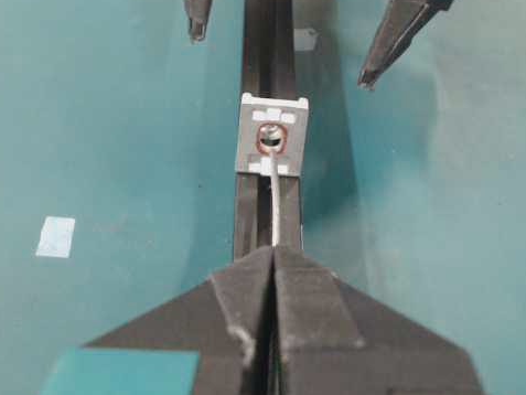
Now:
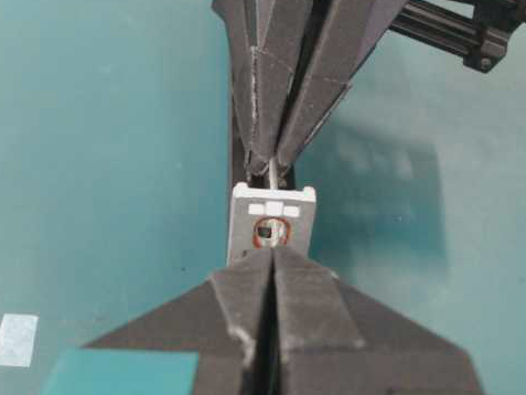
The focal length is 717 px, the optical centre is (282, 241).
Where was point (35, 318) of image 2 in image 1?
[72, 220]
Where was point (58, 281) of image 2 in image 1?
[92, 191]
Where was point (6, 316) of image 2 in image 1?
[47, 218]
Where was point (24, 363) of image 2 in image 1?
[64, 255]
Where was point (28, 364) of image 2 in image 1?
[67, 256]
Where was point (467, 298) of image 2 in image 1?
[455, 207]
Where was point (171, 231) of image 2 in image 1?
[190, 150]
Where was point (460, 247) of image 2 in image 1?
[451, 165]
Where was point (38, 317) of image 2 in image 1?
[74, 219]
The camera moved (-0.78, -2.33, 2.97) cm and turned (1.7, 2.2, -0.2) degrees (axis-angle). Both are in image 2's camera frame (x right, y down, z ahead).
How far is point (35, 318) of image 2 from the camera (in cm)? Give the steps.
In image 1: (72, 220)
Lens distortion: small
Corrected for the turn = (72, 220) rotated by (-1.7, -2.2, 0.2) degrees = (42, 240)
Shift in y = 240 - 318 = -78 px
Pixels from centre = 240 - 241 = -1 px
Depth = (focal length × move down - pixels from centre × move ahead) / shift = (717 × (-2.33) - (-1) × 2.97) / (-78) = (-1670.61 - (-2.97)) / (-78) = -1667.64 / (-78) = 21.4 cm
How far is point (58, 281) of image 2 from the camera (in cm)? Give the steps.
In image 1: (92, 191)
Lens distortion: small
Corrected for the turn = (92, 191) rotated by (-1.7, -2.2, 0.2) degrees = (63, 211)
Shift in y = 211 - 281 = -70 px
Pixels from centre = 211 - 241 = -30 px
Depth = (focal length × move down - pixels from centre × move ahead) / shift = (717 × (-2.33) - (-30) × 2.97) / (-70) = (-1670.61 - (-89.1)) / (-70) = -1581.51 / (-70) = 22.6 cm
